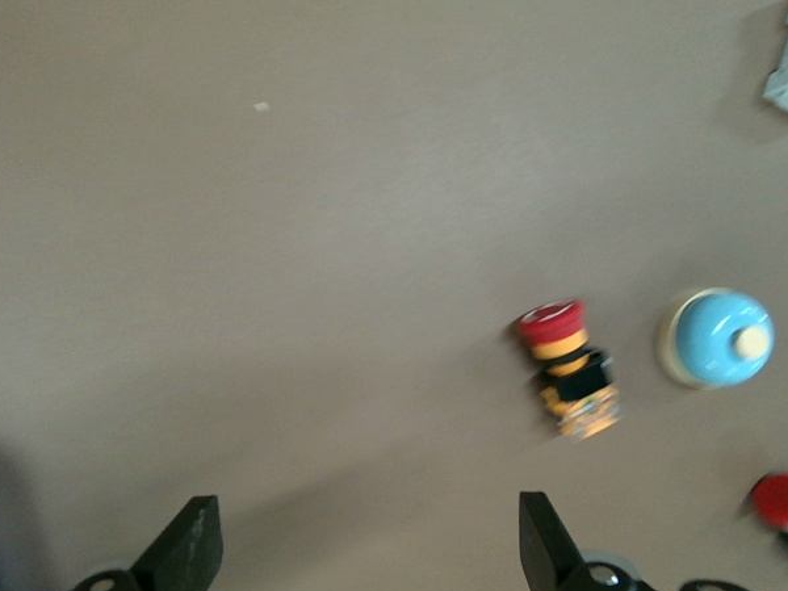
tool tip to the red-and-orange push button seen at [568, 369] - 17.4 centimetres
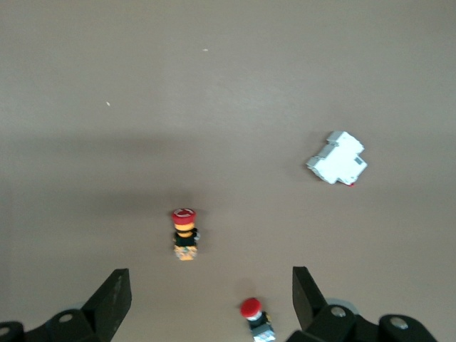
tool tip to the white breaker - 33.0 centimetres
